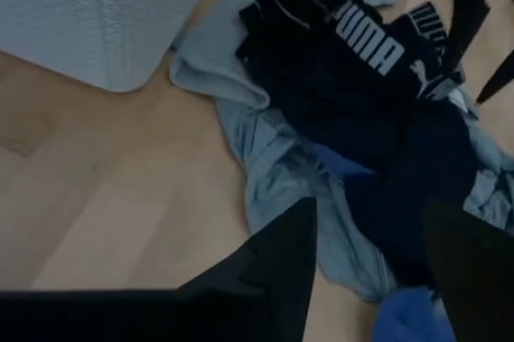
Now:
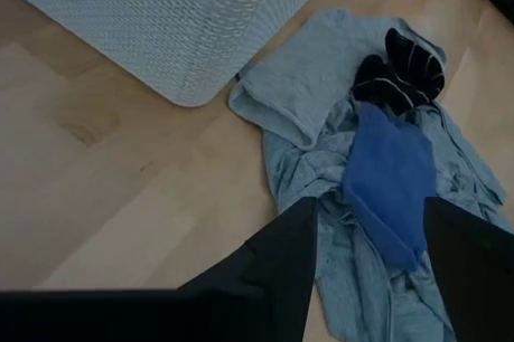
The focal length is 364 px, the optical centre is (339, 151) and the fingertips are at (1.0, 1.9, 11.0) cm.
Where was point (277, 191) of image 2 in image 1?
[242, 157]
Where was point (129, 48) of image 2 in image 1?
[34, 41]
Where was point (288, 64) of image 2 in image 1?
[223, 23]
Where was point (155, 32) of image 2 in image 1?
[52, 16]
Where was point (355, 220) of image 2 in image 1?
[328, 169]
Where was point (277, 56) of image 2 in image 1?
[210, 17]
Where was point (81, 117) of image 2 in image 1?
[11, 129]
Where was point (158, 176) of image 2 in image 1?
[112, 169]
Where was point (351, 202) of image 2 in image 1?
[319, 153]
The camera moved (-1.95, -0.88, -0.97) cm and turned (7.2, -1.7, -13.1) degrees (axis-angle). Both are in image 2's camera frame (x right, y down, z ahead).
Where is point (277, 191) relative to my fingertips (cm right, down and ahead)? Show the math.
Match in image 1: (242, 157)
Lens distortion: small
Without the rotation = (242, 157) rotated by (-7.2, 1.7, 13.1) degrees = (249, 181)
Parallax in x = 249 − 277 = -28 px
Pixels from centre = 249 − 339 = -90 px
Depth = (focal length × move right − pixels from centre × move ahead) / parallax = (364 × (-1.95) − (-90) × (-0.97)) / (-28) = (-709.8 − 87.3) / (-28) = -797.1 / (-28) = 28.5 cm
Right of the camera = (x − centre x) × depth / focal length = (277 − 339) × 28.5 / 364 = -4.9 cm
Down from the camera = (y − centre y) × depth / focal length = (191 − 151) × 28.5 / 364 = 3.1 cm
From the fingertips = (right, down, depth) − fingertips = (-4.9, 3.1, 28.5) − (1.0, 1.9, 11.0) = (-5.9, 1.2, 17.5) cm
If I closed now, would that point be between the fingertips? no
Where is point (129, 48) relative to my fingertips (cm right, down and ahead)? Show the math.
Match in image 1: (34, 41)
Lens distortion: small
Without the rotation = (34, 41) rotated by (-7.2, 1.7, 13.1) degrees = (89, 31)
Parallax in x = 89 − 129 = -40 px
Pixels from centre = 89 − 339 = -250 px
Depth = (focal length × move right − pixels from centre × move ahead) / parallax = (364 × (-1.95) − (-250) × (-0.97)) / (-40) = (-709.8 − 242.5) / (-40) = -952.3 / (-40) = 23.8 cm
Right of the camera ≈ -13.9 cm
Down from the camera ≈ -6.8 cm
From the fingertips = (right, down, depth) − fingertips = (-13.9, -6.8, 23.8) − (1.0, 1.9, 11.0) = (-14.9, -8.7, 12.8) cm
If I closed now, would that point be between the fingertips? no
